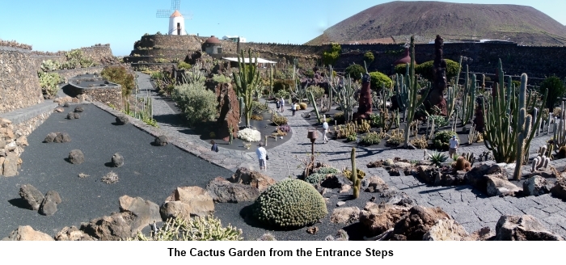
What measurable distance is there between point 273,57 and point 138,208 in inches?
1599

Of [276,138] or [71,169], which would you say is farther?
[276,138]

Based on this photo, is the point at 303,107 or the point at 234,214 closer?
the point at 234,214

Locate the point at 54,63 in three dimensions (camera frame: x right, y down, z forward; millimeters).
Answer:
(-11840, -3584, 23719)

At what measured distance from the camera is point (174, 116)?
18.8 m

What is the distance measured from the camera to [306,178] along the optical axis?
30.7ft

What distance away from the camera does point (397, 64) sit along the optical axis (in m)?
33.0

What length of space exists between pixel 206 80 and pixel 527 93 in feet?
50.0

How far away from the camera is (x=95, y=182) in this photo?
25.7 feet

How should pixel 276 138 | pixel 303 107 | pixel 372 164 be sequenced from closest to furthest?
pixel 372 164
pixel 276 138
pixel 303 107

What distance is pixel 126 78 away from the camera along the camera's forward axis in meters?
20.8

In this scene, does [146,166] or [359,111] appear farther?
[359,111]

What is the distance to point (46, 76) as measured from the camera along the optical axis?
16.4m

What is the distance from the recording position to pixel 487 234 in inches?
193

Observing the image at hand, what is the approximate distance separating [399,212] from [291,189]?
1.44m

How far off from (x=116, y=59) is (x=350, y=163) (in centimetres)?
2932

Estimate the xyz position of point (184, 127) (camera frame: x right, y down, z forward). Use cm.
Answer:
(-365, -20, 1698)

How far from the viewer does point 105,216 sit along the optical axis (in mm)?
5527

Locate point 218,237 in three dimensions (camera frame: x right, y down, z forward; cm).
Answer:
(-71, 116, 507)

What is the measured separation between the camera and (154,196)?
7.34 m

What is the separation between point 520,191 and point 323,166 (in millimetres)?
4001

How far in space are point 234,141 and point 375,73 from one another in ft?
47.4

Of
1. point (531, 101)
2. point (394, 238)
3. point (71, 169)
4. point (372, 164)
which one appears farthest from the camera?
point (531, 101)
